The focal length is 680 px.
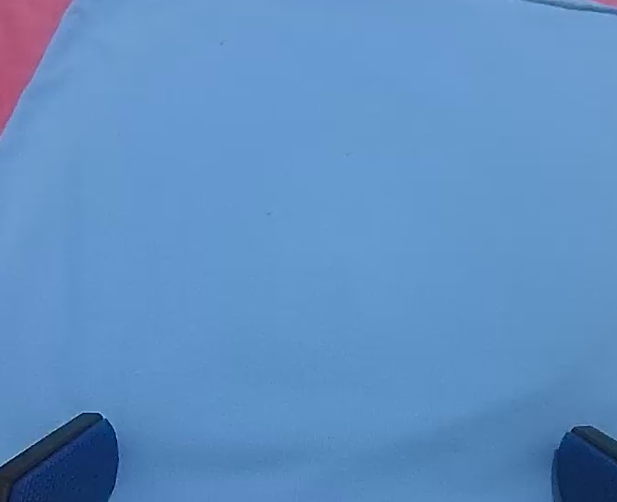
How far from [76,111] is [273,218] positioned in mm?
85

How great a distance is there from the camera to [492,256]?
0.177 meters

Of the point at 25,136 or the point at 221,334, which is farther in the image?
the point at 25,136

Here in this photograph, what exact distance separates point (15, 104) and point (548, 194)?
0.183 meters

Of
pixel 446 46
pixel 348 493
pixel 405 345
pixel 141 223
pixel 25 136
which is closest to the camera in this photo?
pixel 348 493

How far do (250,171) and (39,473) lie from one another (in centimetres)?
11.5

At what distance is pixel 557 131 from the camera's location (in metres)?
0.213

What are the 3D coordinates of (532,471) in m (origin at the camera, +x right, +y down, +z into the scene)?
(0.048, 0.047, 0.137)

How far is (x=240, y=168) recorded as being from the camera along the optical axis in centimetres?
19.9

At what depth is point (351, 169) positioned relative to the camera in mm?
199

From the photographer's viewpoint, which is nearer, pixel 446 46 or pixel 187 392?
pixel 187 392

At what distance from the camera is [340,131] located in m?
0.210

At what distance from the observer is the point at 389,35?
24.9cm

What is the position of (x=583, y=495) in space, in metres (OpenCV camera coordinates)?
(0.053, 0.047, 0.121)

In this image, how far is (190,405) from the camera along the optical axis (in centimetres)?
14.8

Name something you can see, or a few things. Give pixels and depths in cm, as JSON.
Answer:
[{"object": "blue cloth", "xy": [381, 235], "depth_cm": 18.2}]

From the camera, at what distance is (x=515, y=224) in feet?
0.606

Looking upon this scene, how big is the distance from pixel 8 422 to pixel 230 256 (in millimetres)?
70
